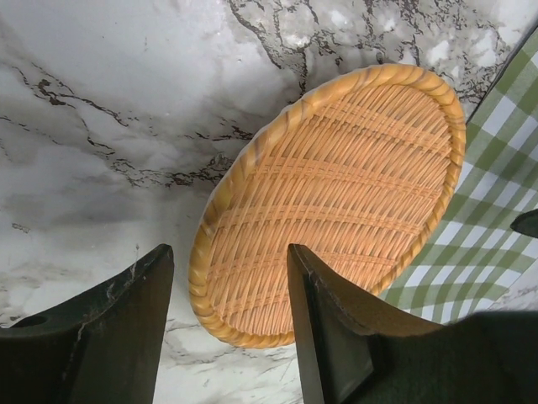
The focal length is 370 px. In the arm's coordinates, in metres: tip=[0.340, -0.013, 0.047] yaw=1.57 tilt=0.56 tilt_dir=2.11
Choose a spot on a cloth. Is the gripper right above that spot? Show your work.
Cloth: at (535, 138)
Spot straight below the gripper: (218, 234)
Offset right in the image ≈ 0.288 m
Offset up in the image ≈ -0.018 m (measured in the arm's xy plane; from this camera angle, the point appears above the landing spot)
Image right, in the arm's axes = (cos(yaw), sin(yaw)) = (cos(1.57), sin(1.57)) = (0.001, 1.000)
Image up, in the arm's axes = (-sin(yaw), cos(yaw)) = (-1.000, 0.001)
Move = offset right · image right + offset up · image up = 0.288 · (0.001, 1.000) + (-0.018) · (-1.000, 0.001) = (0.018, 0.288) m
Goal = tip + move = (0.340, -0.013) + (0.018, 0.288) = (0.358, 0.275) m
Length of the move = √(0.018² + 0.288²) = 0.289 m
Lined up (within 0.02 m)? 0.289 ≥ 0.02, so no
